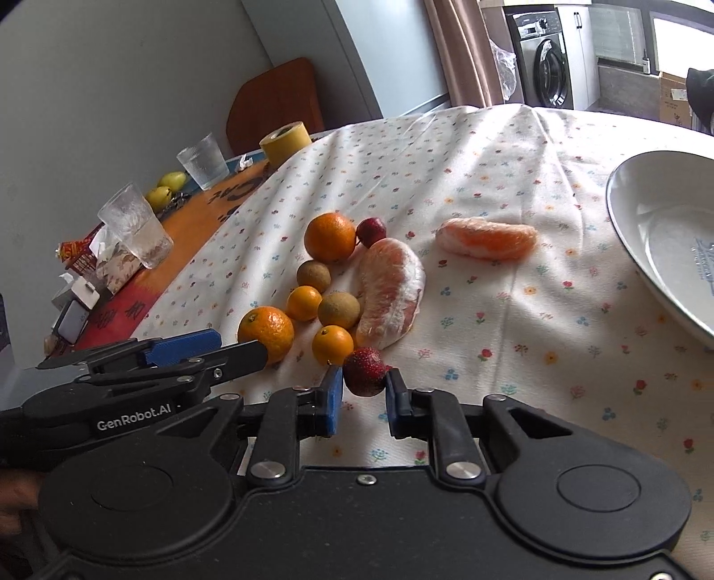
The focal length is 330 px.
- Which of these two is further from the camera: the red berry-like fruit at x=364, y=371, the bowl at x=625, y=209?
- the bowl
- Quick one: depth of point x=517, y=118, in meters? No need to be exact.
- 0.36m
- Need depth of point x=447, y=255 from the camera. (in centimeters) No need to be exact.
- 24cm
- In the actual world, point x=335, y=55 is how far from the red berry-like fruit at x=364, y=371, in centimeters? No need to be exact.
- 104cm
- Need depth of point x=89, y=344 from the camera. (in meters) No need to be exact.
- 0.38m
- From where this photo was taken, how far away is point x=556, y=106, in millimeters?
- 1405mm
